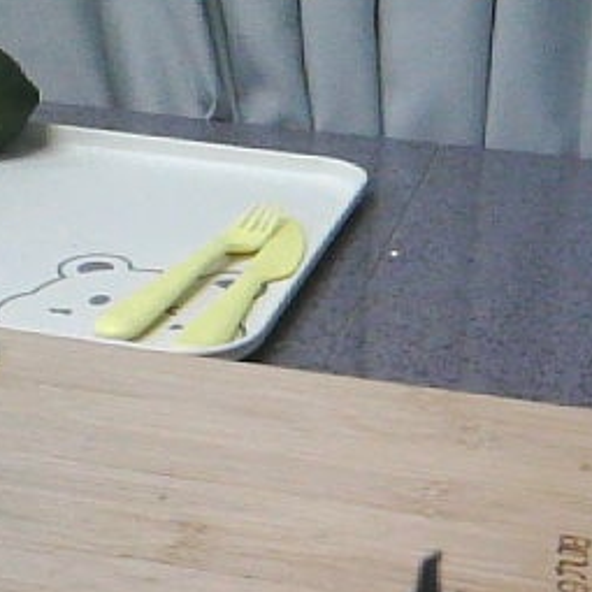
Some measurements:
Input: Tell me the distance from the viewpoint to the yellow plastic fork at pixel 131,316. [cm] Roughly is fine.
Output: 50 cm
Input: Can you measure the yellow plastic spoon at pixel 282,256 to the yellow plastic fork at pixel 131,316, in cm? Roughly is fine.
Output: 10 cm
